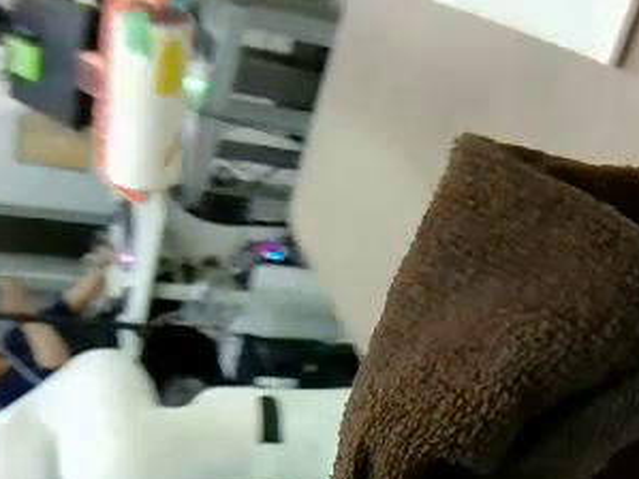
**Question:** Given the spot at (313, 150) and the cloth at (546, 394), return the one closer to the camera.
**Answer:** the cloth at (546, 394)

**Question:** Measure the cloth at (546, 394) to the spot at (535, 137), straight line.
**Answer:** roughly 42 cm

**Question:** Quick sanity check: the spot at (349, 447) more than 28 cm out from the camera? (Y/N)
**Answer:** N

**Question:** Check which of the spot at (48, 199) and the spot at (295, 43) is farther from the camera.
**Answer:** the spot at (48, 199)

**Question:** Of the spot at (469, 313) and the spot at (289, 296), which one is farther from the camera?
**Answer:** the spot at (289, 296)

